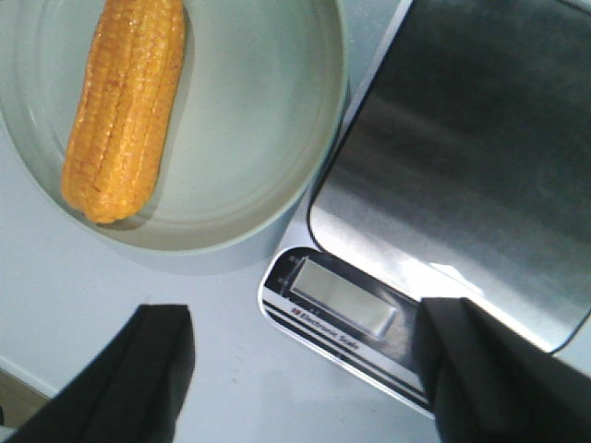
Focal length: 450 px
Q: What's the depth to the point at <331, 338>, in centimeters?
A: about 24.8 centimetres
Q: distance from the point at <220, 414> to the point at <331, 338>, in centimeters?
A: about 10.6 centimetres
Q: From this vantage point, how far off is the point at <220, 414>, in centimeters?
A: about 29.8 centimetres
Q: In terms of distance from the camera, by what margin does the point at <572, 46> exceed the point at <437, 387>, in centimeters?
A: about 9.1 centimetres
Q: What's the camera's distance to the point at <390, 84>, in centimeters?
A: about 20.5 centimetres
Q: distance camera the point at <382, 295>
(in centimeters)
A: about 23.7 centimetres
